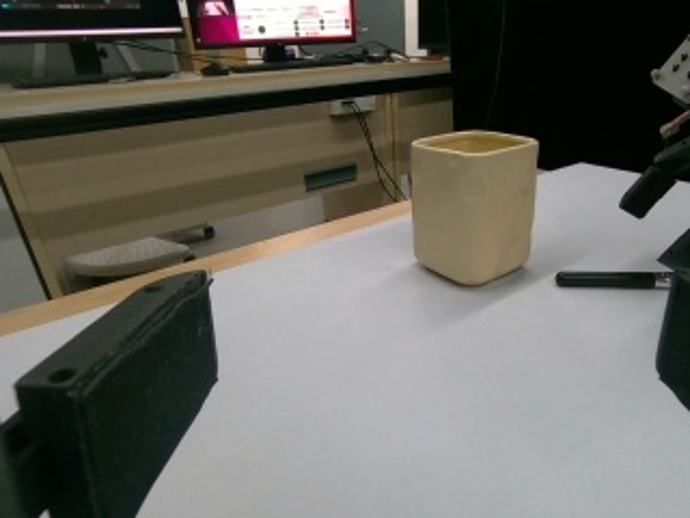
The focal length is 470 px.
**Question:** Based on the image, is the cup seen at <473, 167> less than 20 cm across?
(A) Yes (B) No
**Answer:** A

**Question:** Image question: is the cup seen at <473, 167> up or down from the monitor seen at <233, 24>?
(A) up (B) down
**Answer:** B

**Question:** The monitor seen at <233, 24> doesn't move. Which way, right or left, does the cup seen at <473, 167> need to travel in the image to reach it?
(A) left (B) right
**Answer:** A

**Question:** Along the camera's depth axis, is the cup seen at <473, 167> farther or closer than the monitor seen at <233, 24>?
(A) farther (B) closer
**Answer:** B

